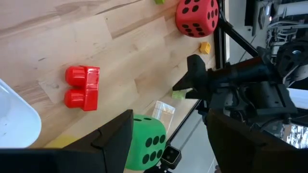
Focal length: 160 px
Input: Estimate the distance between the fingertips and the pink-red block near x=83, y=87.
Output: Something like 6in.
